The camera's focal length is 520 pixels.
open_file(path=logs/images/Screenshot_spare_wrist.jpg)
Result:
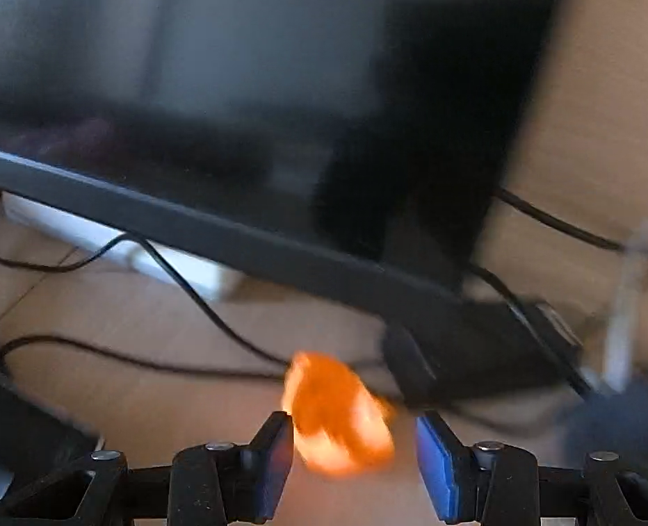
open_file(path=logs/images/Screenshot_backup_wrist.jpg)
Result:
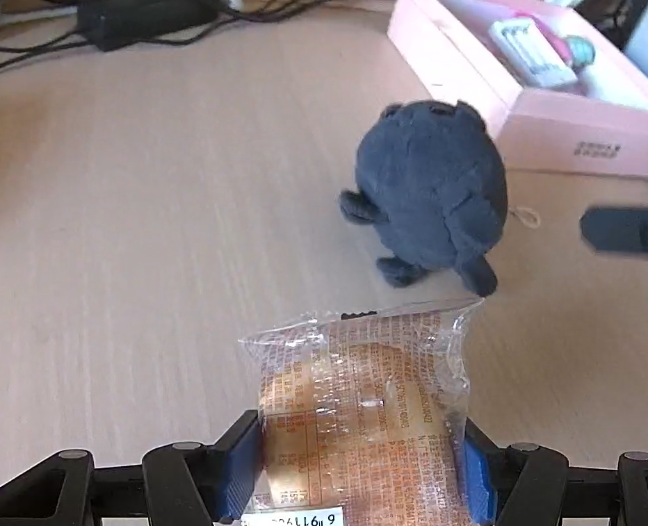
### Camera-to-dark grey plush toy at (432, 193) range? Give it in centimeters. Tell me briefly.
21.1 centimeters, roughly.

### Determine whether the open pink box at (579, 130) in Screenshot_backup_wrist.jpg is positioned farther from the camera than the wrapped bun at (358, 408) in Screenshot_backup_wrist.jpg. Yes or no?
yes

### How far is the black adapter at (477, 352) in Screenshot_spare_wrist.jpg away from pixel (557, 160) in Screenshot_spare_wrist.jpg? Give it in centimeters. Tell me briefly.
Roughly 11.6 centimeters in a straight line.

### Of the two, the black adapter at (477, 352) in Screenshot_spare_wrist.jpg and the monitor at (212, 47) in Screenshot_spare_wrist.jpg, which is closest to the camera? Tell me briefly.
the monitor

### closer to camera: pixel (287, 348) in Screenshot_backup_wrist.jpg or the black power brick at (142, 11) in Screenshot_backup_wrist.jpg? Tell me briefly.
That's pixel (287, 348) in Screenshot_backup_wrist.jpg.

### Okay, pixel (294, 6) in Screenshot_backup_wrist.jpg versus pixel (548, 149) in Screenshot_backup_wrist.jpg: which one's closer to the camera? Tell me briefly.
Pixel (548, 149) in Screenshot_backup_wrist.jpg sits closer.

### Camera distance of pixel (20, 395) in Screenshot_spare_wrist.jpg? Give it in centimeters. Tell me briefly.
Around 16.2 centimeters.

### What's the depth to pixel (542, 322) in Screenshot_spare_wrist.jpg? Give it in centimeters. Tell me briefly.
It's 27.5 centimeters away.

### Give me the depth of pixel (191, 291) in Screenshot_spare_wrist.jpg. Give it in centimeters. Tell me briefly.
The depth is 27.5 centimeters.

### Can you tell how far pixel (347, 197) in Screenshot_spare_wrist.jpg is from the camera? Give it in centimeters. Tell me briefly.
The camera is 15.6 centimeters from pixel (347, 197) in Screenshot_spare_wrist.jpg.

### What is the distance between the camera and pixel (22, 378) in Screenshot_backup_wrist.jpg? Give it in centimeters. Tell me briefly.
Looks like 17.7 centimeters.

